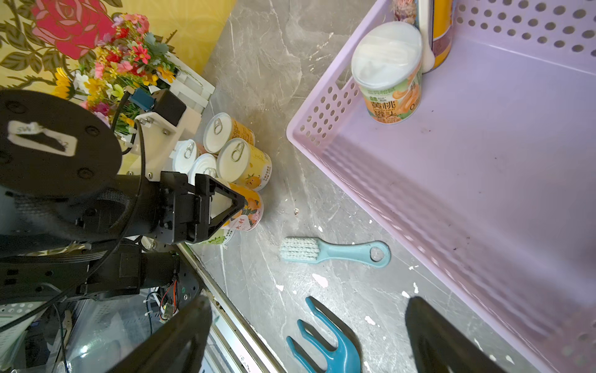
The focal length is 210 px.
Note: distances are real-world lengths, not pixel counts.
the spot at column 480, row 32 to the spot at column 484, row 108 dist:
9 cm
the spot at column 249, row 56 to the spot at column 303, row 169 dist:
33 cm
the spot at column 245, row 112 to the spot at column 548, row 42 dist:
46 cm
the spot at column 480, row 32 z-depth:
26 cm
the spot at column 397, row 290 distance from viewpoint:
25 cm
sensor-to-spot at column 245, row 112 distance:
46 cm
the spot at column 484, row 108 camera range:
25 cm
